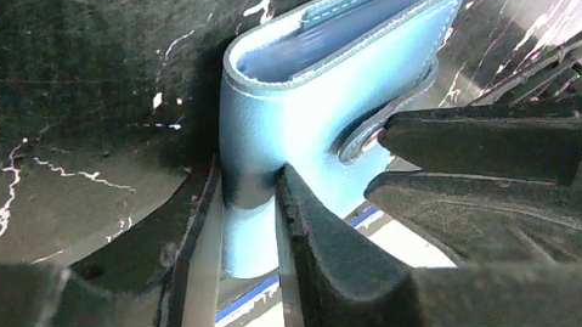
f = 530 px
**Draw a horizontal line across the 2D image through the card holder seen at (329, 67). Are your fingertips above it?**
No

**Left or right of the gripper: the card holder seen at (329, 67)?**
Right

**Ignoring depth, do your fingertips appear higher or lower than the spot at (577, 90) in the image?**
Lower

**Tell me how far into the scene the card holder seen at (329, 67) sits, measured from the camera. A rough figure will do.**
About 12 cm

